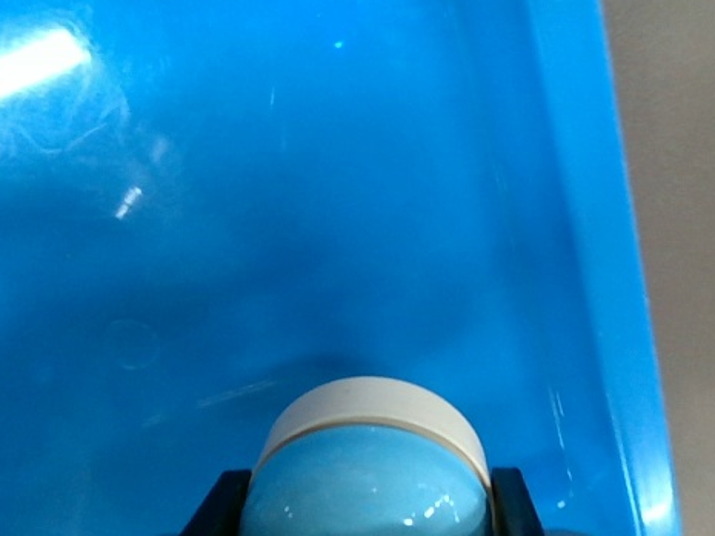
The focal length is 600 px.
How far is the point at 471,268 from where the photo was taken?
16.7cm

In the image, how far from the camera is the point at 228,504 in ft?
0.45

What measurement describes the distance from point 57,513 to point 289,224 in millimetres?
131

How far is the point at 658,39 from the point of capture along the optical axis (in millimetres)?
145

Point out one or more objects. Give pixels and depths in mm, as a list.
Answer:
- tray floor [223, 183]: 159 mm
- blue bell [368, 522]: 120 mm

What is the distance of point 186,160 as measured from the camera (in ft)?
0.52

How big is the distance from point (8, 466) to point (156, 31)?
0.473ft

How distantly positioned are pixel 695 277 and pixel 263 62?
136mm

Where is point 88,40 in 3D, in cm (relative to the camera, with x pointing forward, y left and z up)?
(14.7, 6.3, 5.4)

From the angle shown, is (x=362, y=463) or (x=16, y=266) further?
(x=16, y=266)

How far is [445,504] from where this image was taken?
124 mm

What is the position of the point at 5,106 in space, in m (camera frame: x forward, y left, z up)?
(0.153, 0.086, 0.040)

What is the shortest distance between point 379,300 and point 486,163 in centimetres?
4.9

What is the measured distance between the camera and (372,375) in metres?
0.18

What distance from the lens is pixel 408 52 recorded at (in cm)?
14.5

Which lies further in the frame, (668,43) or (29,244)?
(29,244)

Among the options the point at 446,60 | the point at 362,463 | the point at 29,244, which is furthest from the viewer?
the point at 29,244

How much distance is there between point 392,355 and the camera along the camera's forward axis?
0.586ft
